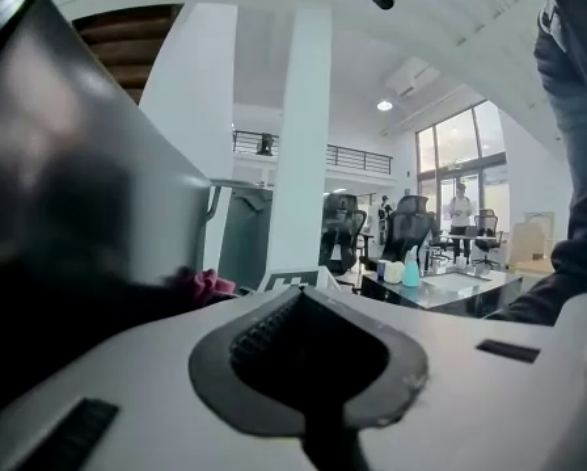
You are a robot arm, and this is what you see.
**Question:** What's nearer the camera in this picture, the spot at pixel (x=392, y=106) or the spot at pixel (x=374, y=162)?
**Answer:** The spot at pixel (x=392, y=106) is the nearer one.

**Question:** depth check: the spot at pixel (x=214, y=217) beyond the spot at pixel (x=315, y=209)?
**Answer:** Yep

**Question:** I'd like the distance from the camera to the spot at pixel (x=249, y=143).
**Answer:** Roughly 6.30 meters from the viewpoint.

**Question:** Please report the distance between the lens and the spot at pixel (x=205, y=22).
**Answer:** About 1.03 meters.

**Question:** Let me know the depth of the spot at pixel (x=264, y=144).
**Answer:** 6.45 meters from the camera.

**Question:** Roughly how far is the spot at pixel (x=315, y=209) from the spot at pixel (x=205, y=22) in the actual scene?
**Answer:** That's roughly 1.94 meters.

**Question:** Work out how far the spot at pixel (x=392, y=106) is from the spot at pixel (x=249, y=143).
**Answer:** Just about 5.17 meters.

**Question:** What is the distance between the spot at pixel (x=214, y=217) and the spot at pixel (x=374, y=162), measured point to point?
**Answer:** Roughly 7.17 meters in a straight line.

